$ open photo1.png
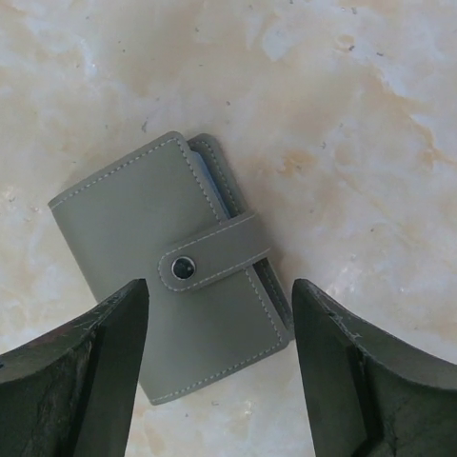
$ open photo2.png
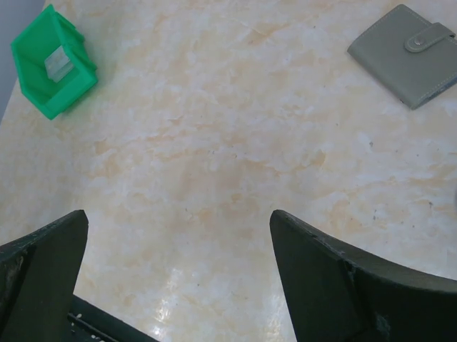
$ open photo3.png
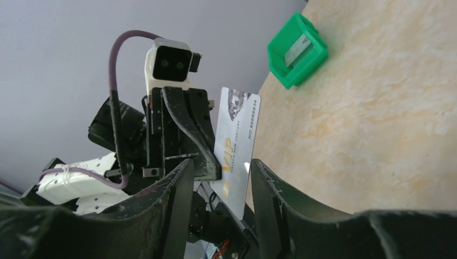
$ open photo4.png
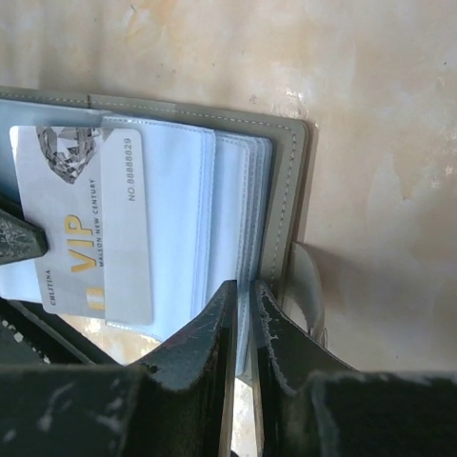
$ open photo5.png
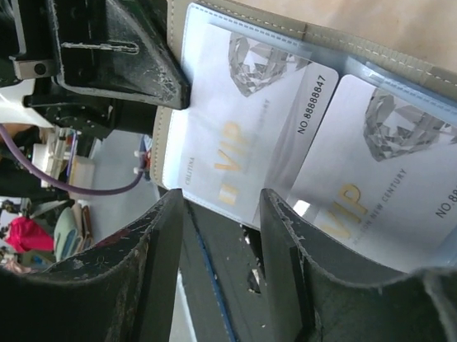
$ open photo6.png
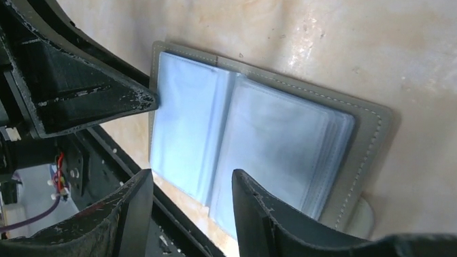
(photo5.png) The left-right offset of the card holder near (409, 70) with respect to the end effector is 2.5 inches to the right.
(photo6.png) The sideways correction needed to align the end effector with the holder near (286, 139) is 1.8 inches to the right.
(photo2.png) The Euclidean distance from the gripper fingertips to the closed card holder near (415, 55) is 13.5 inches.
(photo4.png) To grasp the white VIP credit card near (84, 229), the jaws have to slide left.
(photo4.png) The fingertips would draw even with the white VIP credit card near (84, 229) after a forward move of 1.2 inches.
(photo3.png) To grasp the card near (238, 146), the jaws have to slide right.
